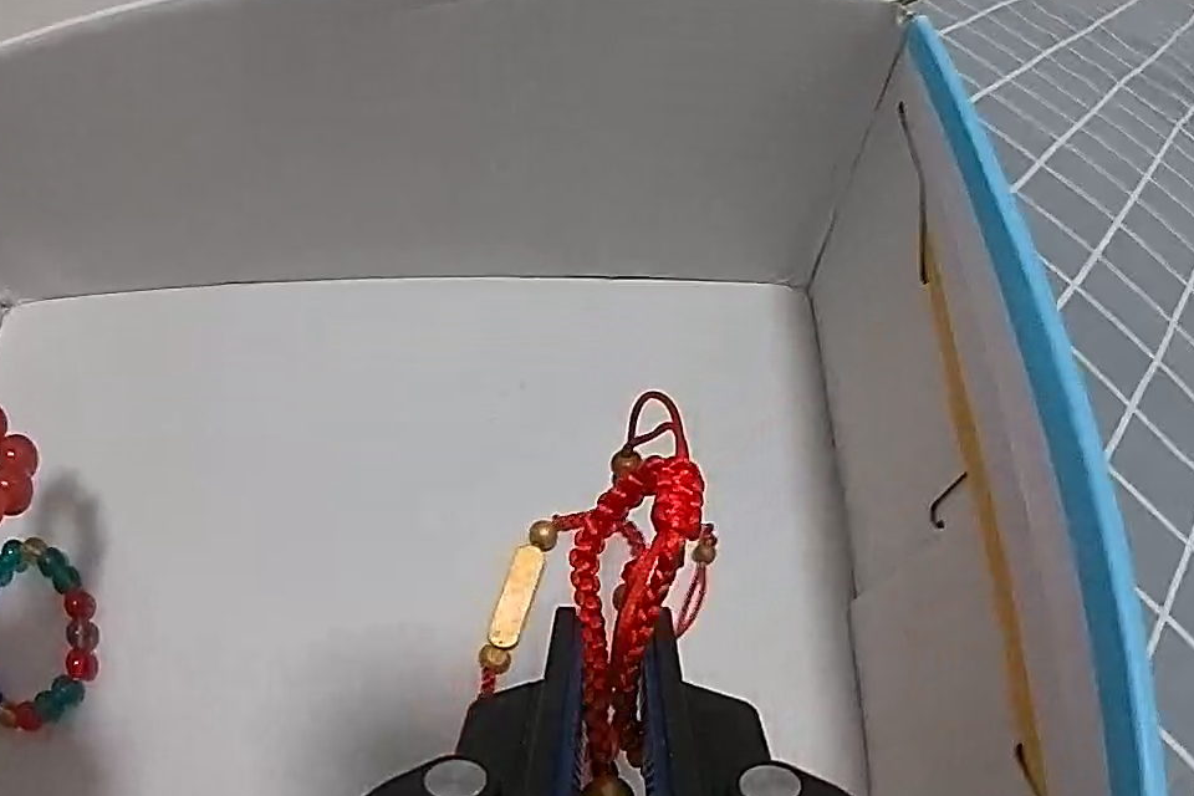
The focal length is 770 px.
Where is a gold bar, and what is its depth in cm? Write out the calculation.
Pixel: (526, 565)
Edges: (499, 646), (534, 547)
Apparent span = sqrt((534 - 499)^2 + (646 - 547)^2) = 105 px
Actual span: about 3.0 cm
Depth = focal length * actual span / apparent span = 770 * 3.0 / 105 = 22.0 cm
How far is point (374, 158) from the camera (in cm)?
20.4
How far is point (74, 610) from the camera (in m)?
0.19
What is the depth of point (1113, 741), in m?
0.09
